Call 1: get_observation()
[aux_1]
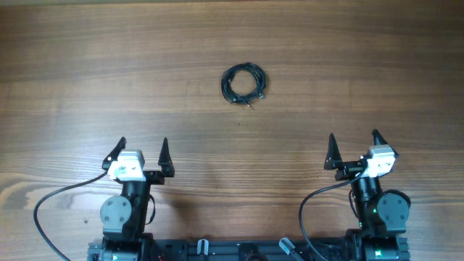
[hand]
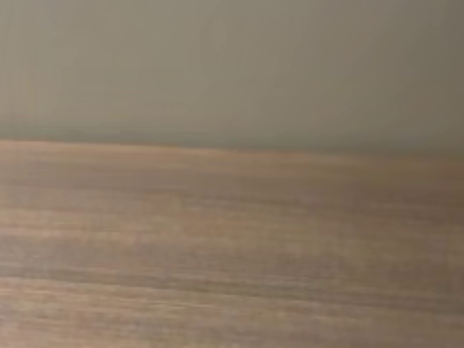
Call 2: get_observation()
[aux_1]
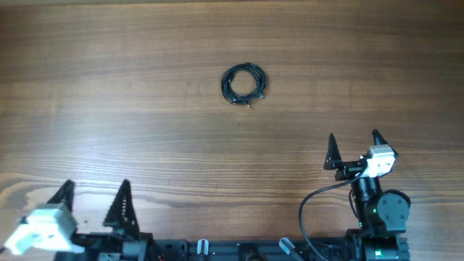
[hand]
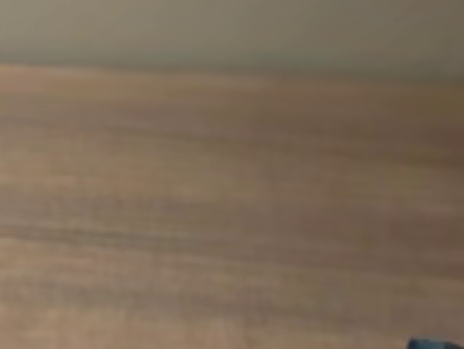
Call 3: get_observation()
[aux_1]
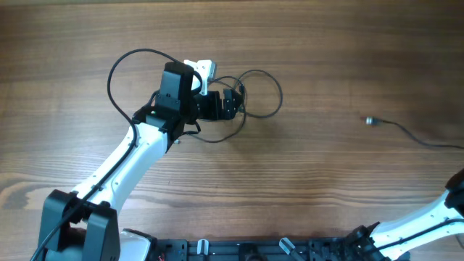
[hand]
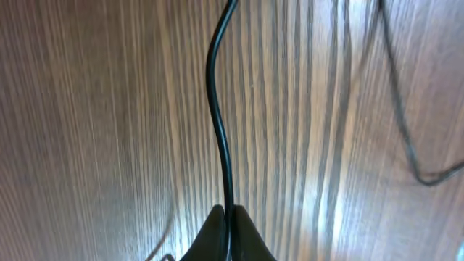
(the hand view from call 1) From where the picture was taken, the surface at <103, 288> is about 42.5 centimetres away.
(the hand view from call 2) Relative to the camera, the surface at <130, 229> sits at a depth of 44.2 centimetres.
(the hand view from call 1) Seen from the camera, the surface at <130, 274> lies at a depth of 44.1 centimetres.
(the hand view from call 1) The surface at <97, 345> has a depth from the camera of 37.5 centimetres.
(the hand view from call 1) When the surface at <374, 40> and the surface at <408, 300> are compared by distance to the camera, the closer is the surface at <408, 300>.
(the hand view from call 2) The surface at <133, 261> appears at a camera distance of 42.0 centimetres.
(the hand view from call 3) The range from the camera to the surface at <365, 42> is 17.8 centimetres.
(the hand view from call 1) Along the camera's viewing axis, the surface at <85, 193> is 54.2 centimetres out.
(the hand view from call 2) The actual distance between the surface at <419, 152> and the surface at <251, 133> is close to 11.0 centimetres.
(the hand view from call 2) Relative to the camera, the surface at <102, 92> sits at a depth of 58.6 centimetres.
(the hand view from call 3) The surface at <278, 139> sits 19.1 centimetres from the camera.
